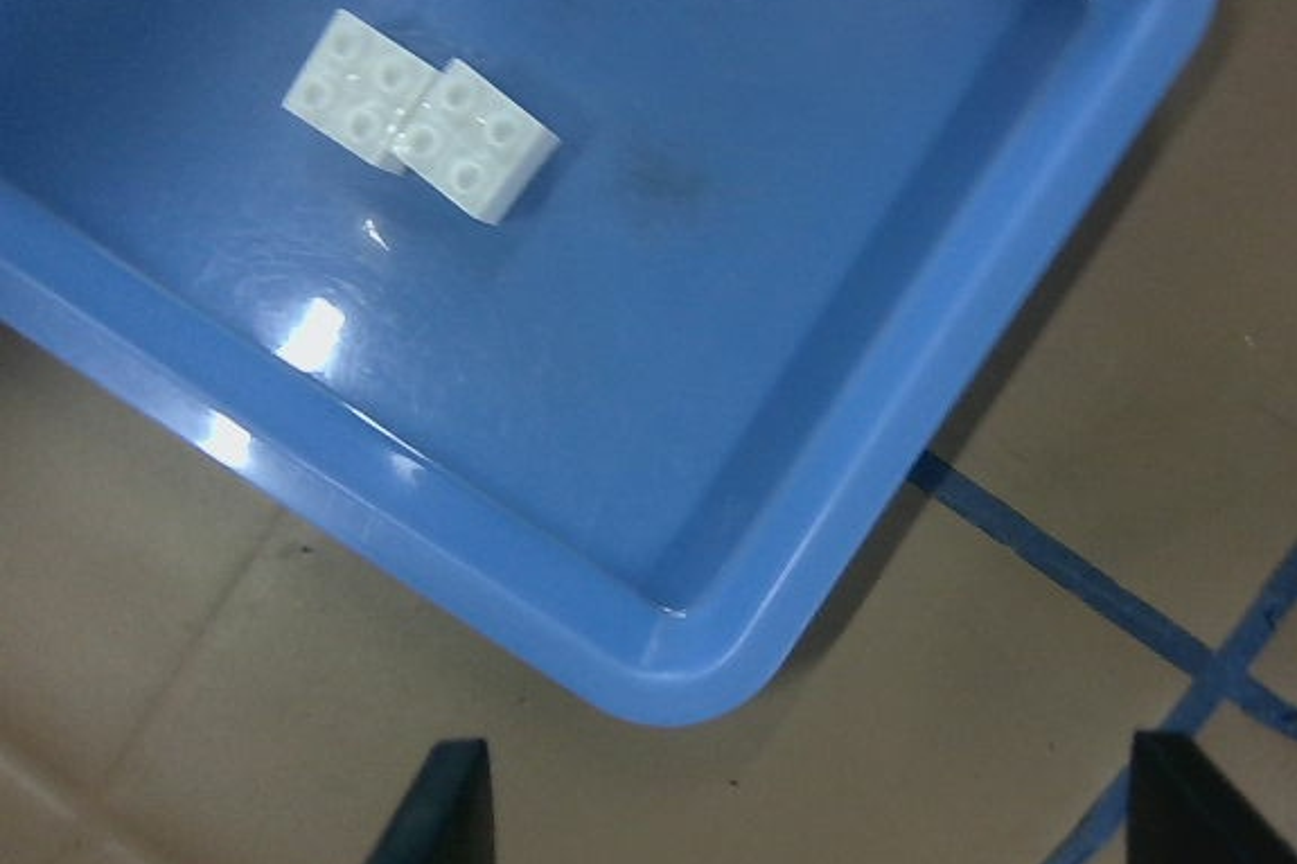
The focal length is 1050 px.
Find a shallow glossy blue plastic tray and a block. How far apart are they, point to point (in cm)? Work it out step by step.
Shallow glossy blue plastic tray: at (844, 77), depth ≈ 30.0 cm
Block: at (357, 86), depth ≈ 29.2 cm
Gap in the image plane ≈ 13.6 cm
Depth gap = 30.0 − 29.2 = 0.8 cm
Straight-line distance = √(gap in the image plane² + depth gap²) = √(13.6² + 0.8²) = 13.6 cm
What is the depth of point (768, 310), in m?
0.305
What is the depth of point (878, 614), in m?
0.307
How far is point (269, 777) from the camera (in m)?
0.327
